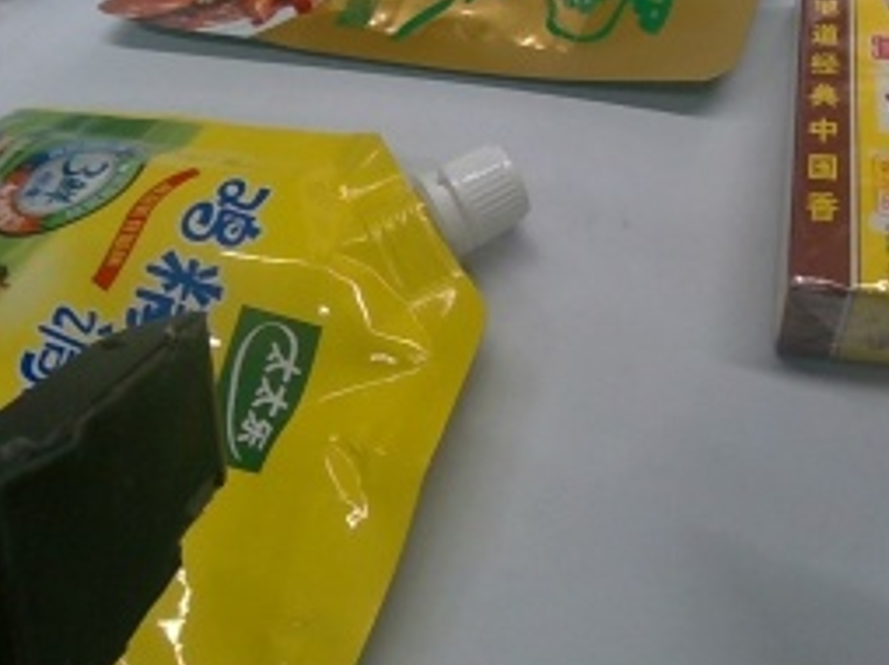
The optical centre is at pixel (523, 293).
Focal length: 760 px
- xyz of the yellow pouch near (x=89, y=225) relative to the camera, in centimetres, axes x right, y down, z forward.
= (-10.4, -1.6, 18.1)
